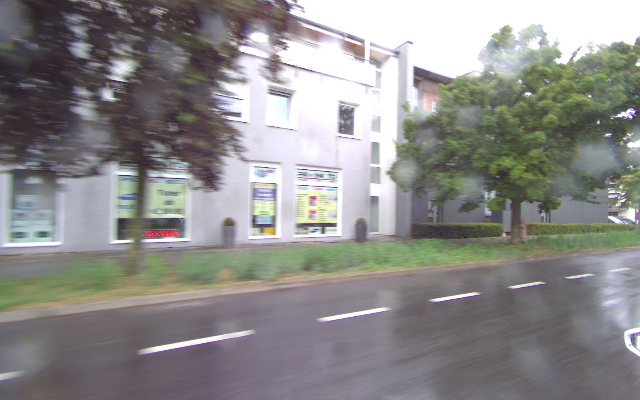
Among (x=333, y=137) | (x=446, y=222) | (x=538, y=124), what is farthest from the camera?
(x=446, y=222)

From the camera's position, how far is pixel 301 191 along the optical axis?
45.0 feet

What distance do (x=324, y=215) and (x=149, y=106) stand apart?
932cm

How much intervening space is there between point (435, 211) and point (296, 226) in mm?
10030

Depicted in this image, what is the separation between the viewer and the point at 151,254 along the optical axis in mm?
6299

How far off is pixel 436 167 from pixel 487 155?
1.73m

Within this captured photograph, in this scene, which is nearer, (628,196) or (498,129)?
(498,129)

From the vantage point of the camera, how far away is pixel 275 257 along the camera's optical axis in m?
6.47

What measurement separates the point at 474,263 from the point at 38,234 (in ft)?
39.3

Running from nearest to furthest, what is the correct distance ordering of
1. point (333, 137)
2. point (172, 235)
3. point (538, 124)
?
point (538, 124), point (172, 235), point (333, 137)

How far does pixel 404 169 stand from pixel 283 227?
16.9ft

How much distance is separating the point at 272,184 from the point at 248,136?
6.52ft

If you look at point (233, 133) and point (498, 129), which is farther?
point (498, 129)

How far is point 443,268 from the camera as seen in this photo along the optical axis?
758 centimetres

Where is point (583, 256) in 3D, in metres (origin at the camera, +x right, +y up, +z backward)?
(7.76, -1.55, -9.76)

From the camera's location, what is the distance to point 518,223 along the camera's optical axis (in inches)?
471

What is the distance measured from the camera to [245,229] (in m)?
12.3

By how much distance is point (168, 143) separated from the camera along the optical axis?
5323 millimetres

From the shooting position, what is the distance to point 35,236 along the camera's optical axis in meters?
9.41

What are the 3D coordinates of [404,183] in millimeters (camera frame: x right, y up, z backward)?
(2957, 660, -11822)

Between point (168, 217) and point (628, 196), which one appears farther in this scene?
point (628, 196)

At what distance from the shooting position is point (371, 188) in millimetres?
17508

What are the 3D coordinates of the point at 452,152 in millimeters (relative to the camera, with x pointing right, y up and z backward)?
(4126, 1536, -10441)
